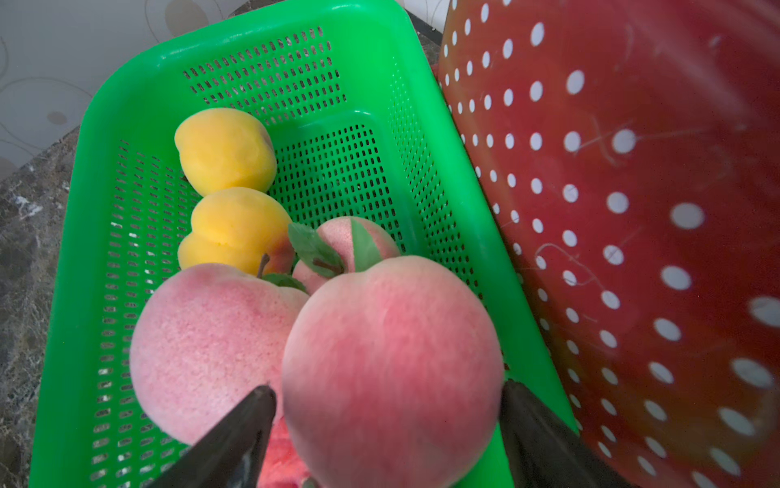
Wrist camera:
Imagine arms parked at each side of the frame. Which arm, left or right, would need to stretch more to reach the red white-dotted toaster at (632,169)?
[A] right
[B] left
B
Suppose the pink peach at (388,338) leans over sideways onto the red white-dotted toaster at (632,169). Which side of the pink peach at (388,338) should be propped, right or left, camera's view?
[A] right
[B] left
A
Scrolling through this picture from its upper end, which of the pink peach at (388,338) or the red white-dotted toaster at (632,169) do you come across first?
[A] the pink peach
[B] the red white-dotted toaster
B
